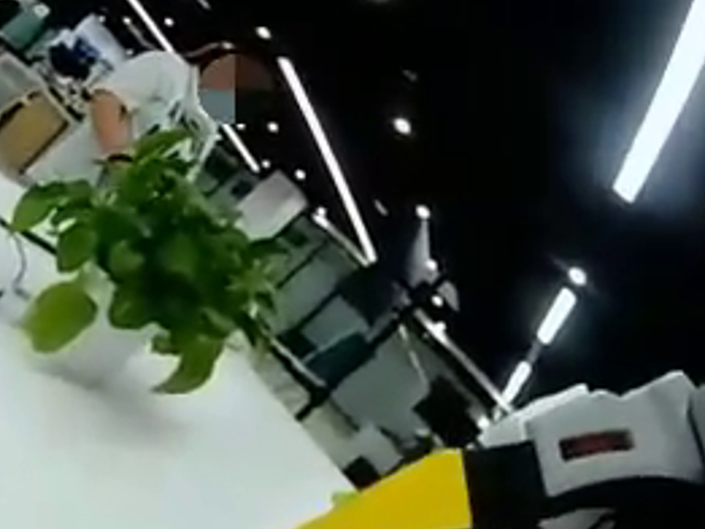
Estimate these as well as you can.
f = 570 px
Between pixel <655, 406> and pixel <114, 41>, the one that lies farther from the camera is pixel <114, 41>.
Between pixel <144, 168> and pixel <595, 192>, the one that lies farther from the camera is pixel <595, 192>.
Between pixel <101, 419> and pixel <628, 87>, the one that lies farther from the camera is pixel <628, 87>.
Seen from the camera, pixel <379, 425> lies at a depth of 16.9 ft.
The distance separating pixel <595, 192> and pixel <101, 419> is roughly 11.6 ft.
